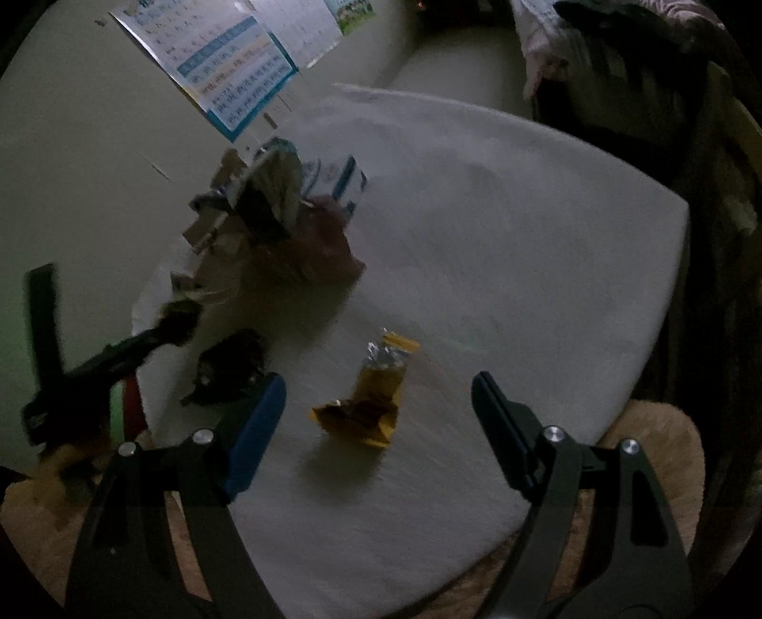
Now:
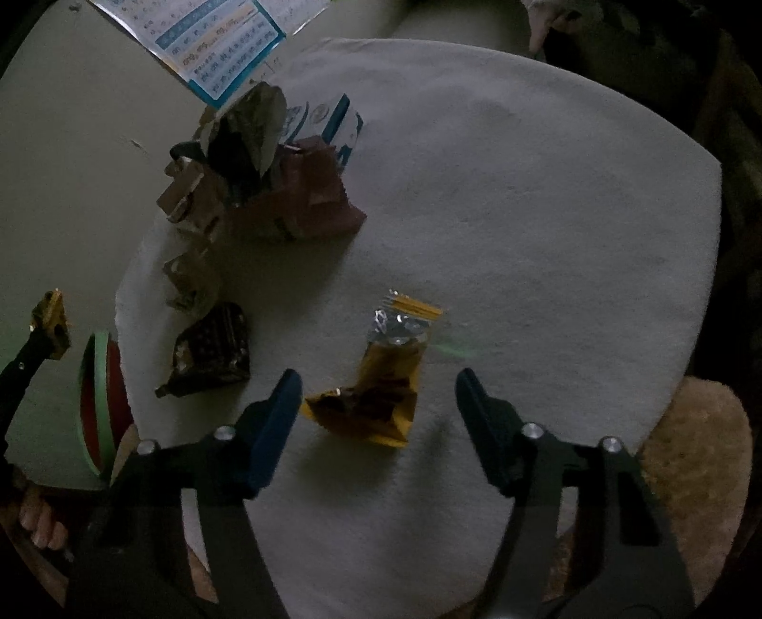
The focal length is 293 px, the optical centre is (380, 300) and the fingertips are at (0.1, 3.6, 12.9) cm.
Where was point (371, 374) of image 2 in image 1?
[363, 389]
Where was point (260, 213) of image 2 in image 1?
[279, 257]
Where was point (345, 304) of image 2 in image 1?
[347, 337]
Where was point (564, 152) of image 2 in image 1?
[537, 211]
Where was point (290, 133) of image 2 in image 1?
[305, 188]
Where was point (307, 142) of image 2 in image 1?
[320, 199]
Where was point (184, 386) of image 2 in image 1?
[206, 397]
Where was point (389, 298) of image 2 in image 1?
[380, 333]
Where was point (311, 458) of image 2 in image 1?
[314, 458]
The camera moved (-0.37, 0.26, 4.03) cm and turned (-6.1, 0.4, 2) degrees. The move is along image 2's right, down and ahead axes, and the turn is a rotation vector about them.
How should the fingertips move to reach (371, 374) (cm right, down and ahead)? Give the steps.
In image 1: (363, 389)
Lens distortion: too large to triangulate
Estimated depth ~ 11.7 cm
Right of the camera = (x - centre x) * depth / focal length = (371 - 380) * 11.7 / 293 = -0.4 cm
Down from the camera = (y - centre y) * depth / focal length = (374 - 300) * 11.7 / 293 = 3.0 cm
From the fingertips = (right, down, depth) - fingertips = (-0.4, 3.0, 11.7) - (0.1, 3.6, 12.9) = (-0.5, -0.6, -1.2) cm
Is that point where the fingertips would close? yes
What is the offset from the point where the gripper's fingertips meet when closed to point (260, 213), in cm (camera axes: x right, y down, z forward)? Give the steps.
In image 1: (279, 257)
Lens distortion: too large to triangulate
Estimated depth ~ 16.8 cm
Right of the camera ~ -7.5 cm
Down from the camera ~ -5.5 cm
From the fingertips = (right, down, depth) - fingertips = (-7.5, -5.5, 16.8) - (0.1, 3.6, 12.9) = (-7.6, -9.1, 3.9) cm
Is that point where the fingertips would close? no
